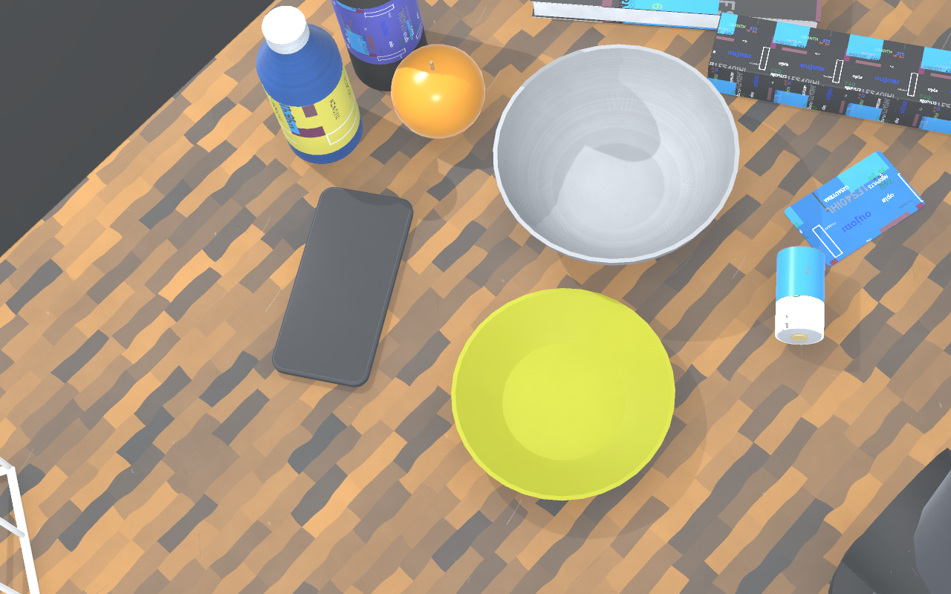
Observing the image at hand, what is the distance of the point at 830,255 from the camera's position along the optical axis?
43.32 inches

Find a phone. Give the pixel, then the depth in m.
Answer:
(343,286), 1.120 m

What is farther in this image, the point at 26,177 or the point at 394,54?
the point at 26,177

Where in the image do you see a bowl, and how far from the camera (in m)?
[616,154], 1.144 m

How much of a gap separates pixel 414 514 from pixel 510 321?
0.488 feet

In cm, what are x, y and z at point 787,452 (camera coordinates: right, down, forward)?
(21.1, 10.5, 105.0)

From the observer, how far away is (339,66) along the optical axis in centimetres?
108.8

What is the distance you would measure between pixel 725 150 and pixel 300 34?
30.7cm

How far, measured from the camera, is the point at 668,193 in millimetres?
1127

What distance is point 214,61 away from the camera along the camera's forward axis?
1.213 meters

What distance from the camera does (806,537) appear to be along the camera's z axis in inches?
40.43

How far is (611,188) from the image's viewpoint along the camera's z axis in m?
1.134

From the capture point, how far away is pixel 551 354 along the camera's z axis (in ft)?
3.573

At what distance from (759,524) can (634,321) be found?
6.34 inches

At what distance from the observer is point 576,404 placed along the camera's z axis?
107.3 cm

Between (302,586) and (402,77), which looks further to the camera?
(402,77)

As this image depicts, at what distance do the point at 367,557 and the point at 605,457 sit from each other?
17.5cm

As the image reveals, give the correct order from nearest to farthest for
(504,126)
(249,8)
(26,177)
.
(504,126) → (26,177) → (249,8)

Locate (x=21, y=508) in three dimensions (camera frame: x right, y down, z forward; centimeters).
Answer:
(-31.7, 14.8, 108.3)
